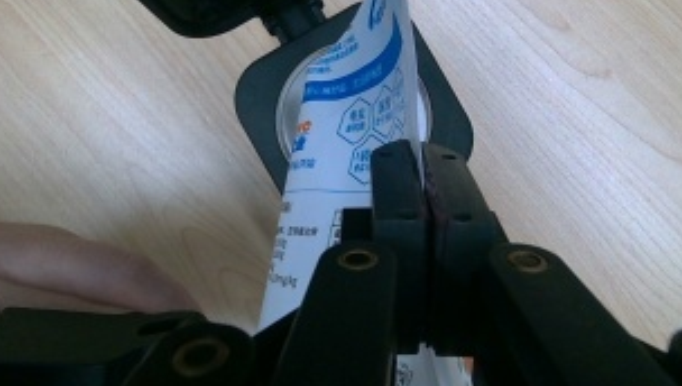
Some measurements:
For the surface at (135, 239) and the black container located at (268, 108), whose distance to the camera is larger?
The surface at (135, 239).

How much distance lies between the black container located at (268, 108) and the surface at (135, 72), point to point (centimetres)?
Approximately 12.3 centimetres.

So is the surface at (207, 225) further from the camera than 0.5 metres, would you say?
No.

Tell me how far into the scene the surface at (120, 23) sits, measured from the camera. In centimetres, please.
Approximately 26.2 centimetres.

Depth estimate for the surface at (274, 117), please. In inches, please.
Approximately 7.0 inches.

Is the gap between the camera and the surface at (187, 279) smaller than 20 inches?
Yes.

